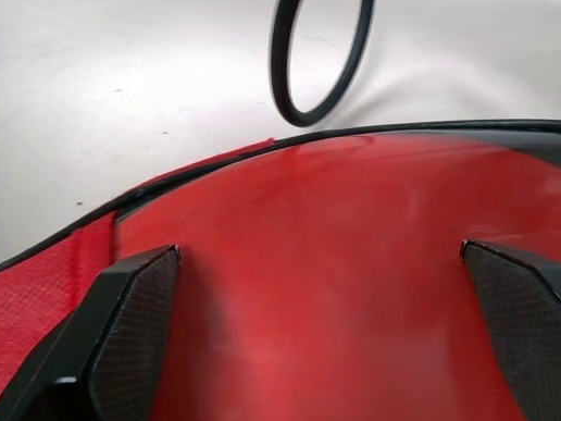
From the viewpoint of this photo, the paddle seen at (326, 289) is 10 cm away.
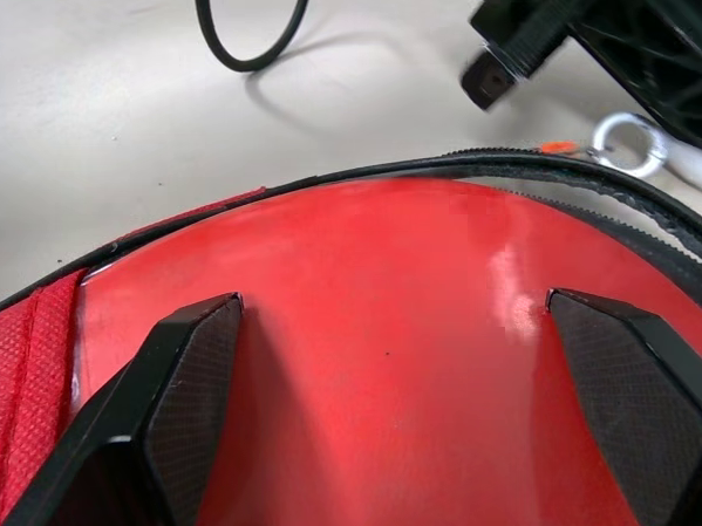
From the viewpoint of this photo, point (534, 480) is 8 cm away.
